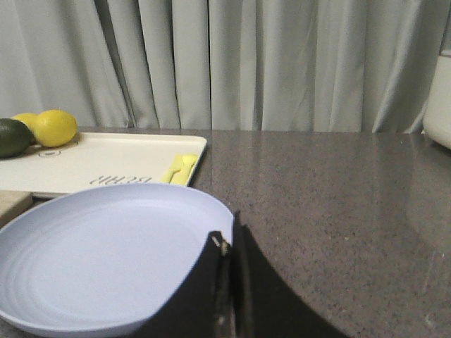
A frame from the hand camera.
**Which way to the wooden cutting board seen at (15, 202) from the tool tip, left or right?**
Left

**Sideways adjustment for the plate seen at (94, 258)?**
Left: 0.129 meters

**As the gripper's camera sees it, which way, up or down, to aim at the plate seen at (94, 258)?**
Down

